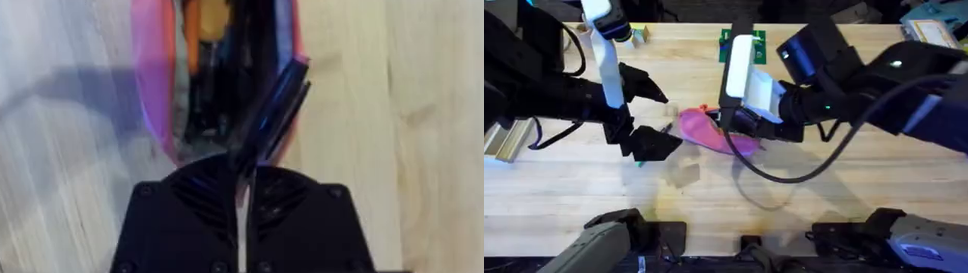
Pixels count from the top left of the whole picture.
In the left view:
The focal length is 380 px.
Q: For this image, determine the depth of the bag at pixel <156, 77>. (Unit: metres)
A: Around 0.21 m.
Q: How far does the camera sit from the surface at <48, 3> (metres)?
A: That's 0.25 m.
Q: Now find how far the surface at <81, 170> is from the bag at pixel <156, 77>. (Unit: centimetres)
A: roughly 12 cm
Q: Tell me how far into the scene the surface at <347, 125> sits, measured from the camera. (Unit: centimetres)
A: It's about 33 cm away.
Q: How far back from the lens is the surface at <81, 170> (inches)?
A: Roughly 11 in.
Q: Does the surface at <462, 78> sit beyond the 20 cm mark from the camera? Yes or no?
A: yes
